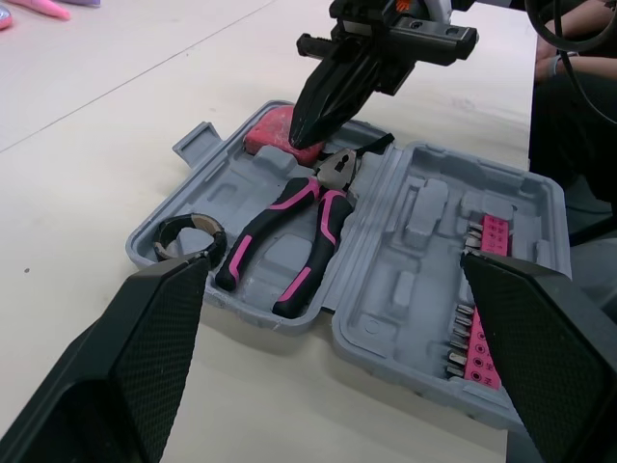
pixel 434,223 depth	25 cm.
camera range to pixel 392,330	20 cm.
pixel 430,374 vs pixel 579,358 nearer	Pixel 579,358.
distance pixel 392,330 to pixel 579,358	15 cm.
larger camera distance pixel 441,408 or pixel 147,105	Pixel 147,105.
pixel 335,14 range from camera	21 cm.
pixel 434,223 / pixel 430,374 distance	10 cm.
